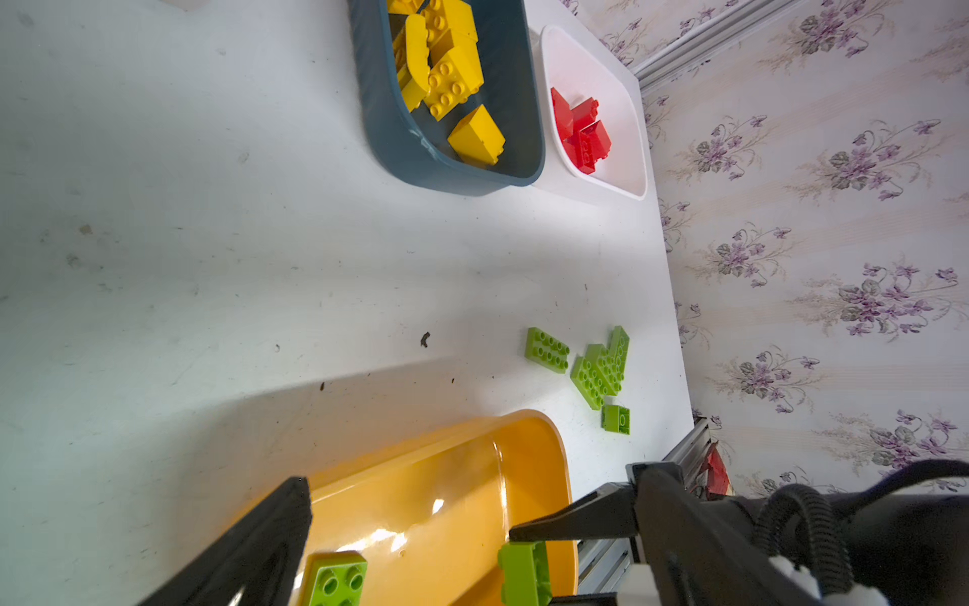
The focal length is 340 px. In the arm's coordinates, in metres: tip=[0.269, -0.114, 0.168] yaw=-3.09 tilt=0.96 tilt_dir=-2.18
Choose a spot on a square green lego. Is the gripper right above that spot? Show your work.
Square green lego: pixel (334, 573)
Going straight down, the gripper lands at: (310, 432)
Gap right in the picture ≈ 0.019 m
Gap up in the picture ≈ -0.074 m
Picture right, in the arm's axes = (cos(yaw), sin(yaw)) = (cos(-3.09), sin(-3.09)) = (-0.999, -0.052)
Picture up, in the arm's axes = (-sin(yaw), cos(yaw)) = (0.052, -0.999)
Move = gap right · picture right + gap up · picture up = 0.019 · (-0.999, -0.052) + (-0.074) · (0.052, -0.999) = (-0.023, 0.073) m
Target = tip + move = (0.269, -0.114) + (-0.023, 0.073) = (0.246, -0.041) m
Distance to move = √((-0.023)² + 0.073²) = 0.077 m
Lined up (within 0.02 m)? 0.077 ≥ 0.02, so no
